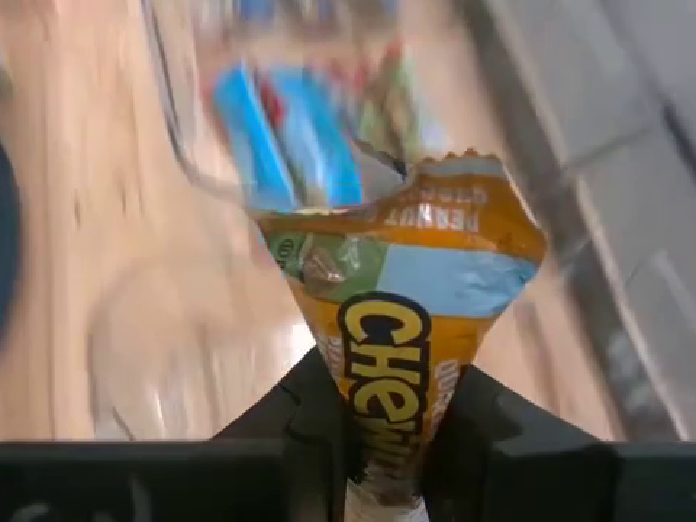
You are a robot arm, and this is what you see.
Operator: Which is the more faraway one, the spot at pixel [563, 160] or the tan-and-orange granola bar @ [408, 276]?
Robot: the spot at pixel [563, 160]
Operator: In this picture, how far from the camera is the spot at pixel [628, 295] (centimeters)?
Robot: 33.3 centimeters
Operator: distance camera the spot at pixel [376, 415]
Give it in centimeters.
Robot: 7.2 centimeters
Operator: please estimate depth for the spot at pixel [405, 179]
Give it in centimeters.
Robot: 6.2 centimeters
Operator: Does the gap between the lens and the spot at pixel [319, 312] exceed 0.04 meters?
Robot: yes
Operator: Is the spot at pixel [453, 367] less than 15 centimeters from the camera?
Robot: yes
